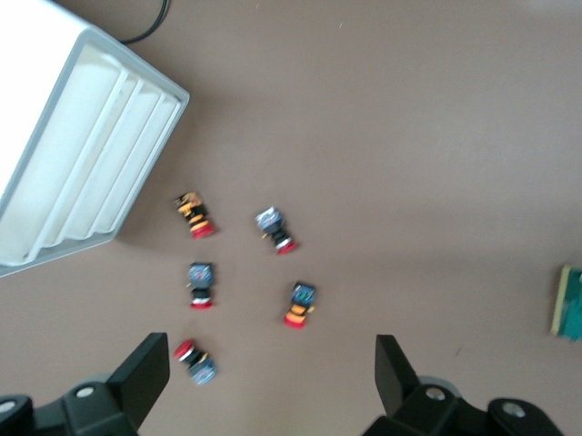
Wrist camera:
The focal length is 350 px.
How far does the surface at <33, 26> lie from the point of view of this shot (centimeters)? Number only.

30.8

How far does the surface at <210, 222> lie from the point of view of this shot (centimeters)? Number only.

61.4

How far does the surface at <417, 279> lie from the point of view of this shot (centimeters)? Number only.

61.9

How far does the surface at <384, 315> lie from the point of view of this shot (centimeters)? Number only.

62.8

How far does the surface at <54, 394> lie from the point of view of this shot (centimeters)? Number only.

65.9

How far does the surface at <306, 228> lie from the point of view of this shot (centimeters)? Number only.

61.2

